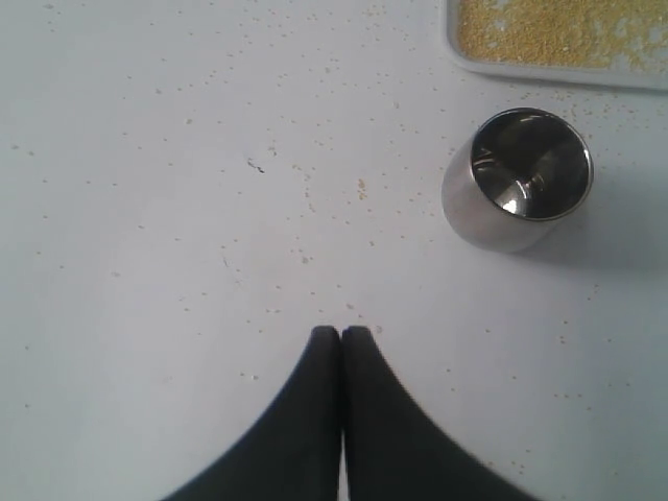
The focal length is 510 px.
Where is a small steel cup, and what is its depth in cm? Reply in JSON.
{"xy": [520, 174], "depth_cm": 33.3}
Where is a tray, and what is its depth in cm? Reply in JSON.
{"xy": [634, 78], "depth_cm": 37.1}
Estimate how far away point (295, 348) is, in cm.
31.4
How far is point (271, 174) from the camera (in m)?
0.349
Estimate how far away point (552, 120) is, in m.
0.283
